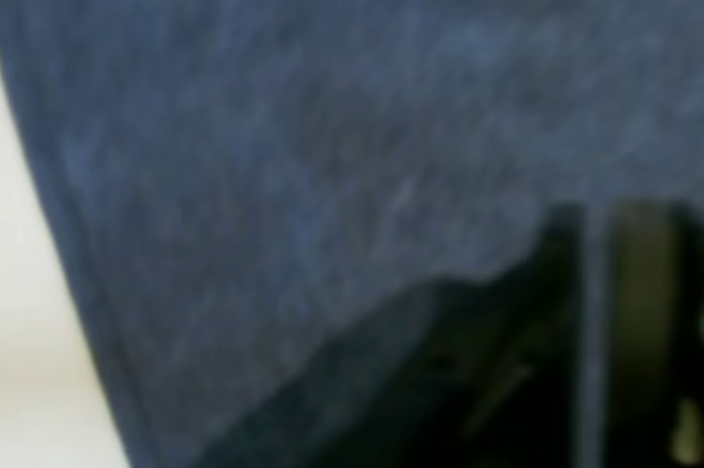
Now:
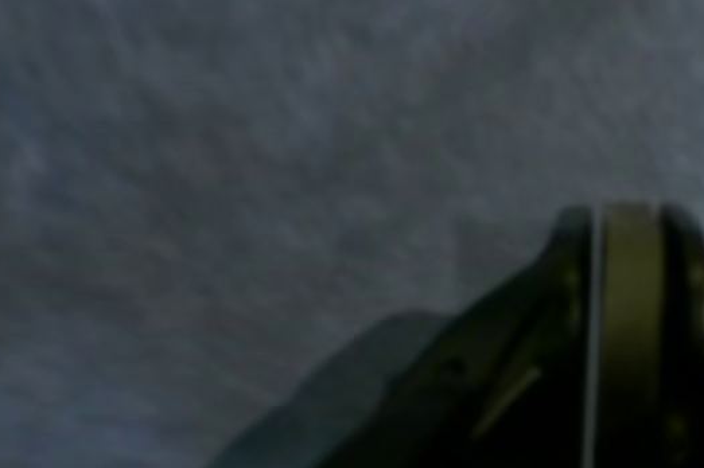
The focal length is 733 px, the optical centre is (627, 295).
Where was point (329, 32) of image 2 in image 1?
[633, 115]
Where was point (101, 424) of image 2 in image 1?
hidden
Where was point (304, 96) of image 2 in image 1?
[608, 168]
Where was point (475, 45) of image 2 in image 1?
out of view
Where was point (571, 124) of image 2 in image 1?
out of view
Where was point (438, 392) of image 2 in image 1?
on the gripper
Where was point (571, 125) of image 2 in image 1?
out of view
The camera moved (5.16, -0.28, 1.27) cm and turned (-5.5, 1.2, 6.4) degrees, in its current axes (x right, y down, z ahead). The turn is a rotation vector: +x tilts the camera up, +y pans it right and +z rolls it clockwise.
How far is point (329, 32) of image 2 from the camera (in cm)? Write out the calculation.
In image 1: (633, 115)
Lens distortion: small
With the camera's turn undone = (633, 115) rotated by (5.5, -1.2, -6.4) degrees = (593, 40)
Disparity in x = 593 − 329 = 264 px
Pixels from centre = 593 − 627 = -34 px
Depth = (focal length × move right − pixels from centre × move ahead) ÷ disparity = (733 × 5.16 − (-34) × 1.27) ÷ 264 = (3782.28 − (-43.18)) ÷ 264 = 3825.46 ÷ 264 = 14.5 cm
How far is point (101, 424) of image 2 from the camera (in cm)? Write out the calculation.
In image 1: hidden, so can't triangulate
Depth by eye ≈ 13.0 cm
